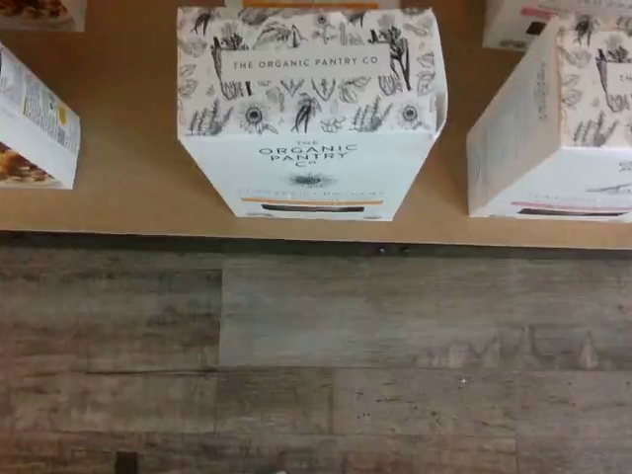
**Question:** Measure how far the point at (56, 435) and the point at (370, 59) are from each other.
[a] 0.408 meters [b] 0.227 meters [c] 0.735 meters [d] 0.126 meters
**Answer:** [a]

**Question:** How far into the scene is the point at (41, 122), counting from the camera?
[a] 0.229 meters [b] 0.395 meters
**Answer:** [b]

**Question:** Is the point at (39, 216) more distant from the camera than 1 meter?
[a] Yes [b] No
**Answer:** [b]

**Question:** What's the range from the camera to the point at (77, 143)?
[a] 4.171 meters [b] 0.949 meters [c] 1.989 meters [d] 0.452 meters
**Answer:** [d]

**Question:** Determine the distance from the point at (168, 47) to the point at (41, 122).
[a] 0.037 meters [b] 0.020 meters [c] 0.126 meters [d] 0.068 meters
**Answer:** [c]

